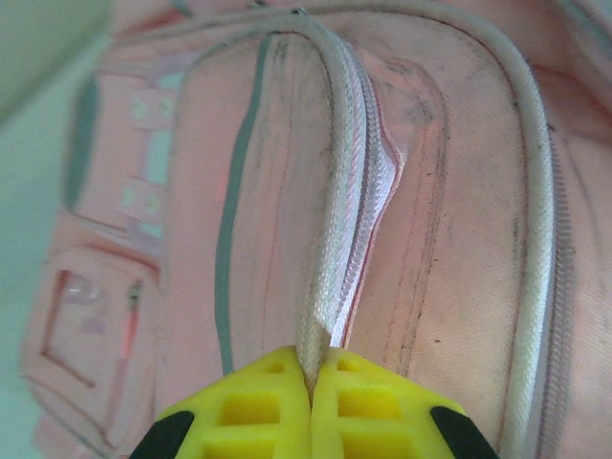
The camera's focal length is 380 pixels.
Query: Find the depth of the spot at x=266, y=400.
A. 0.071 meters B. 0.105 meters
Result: A.
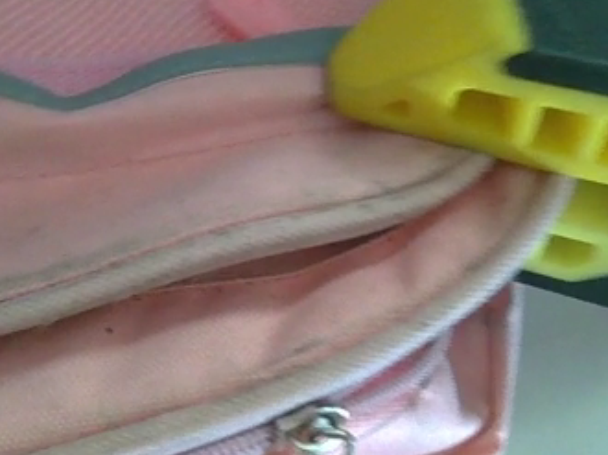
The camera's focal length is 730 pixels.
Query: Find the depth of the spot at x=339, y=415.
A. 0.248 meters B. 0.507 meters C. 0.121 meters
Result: C.
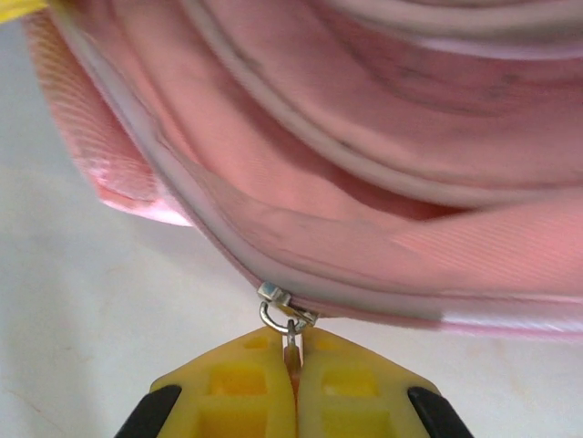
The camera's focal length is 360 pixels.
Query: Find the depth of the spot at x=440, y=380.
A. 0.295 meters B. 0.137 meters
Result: B.
